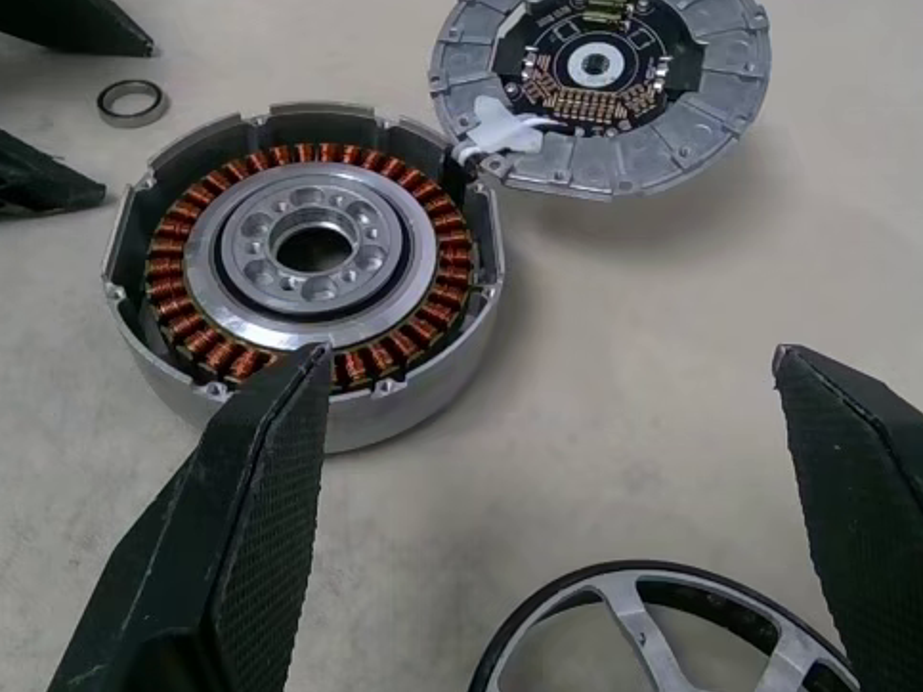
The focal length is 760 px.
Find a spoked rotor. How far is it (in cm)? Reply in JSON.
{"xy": [664, 652], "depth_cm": 13.4}
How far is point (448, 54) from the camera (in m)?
0.21
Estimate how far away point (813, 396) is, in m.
0.09
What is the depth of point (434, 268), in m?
0.18
